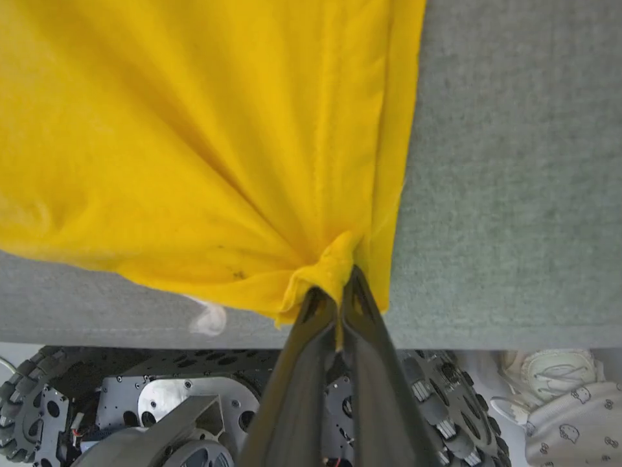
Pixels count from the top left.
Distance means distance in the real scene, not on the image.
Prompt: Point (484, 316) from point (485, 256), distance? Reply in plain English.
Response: As the crow flies, point (484, 316) to point (485, 256) is 2.3 cm.

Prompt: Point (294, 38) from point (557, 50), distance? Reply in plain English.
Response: As the crow flies, point (294, 38) to point (557, 50) is 6.4 cm.

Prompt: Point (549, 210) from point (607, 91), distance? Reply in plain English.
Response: As the crow flies, point (549, 210) to point (607, 91) is 3.1 cm.

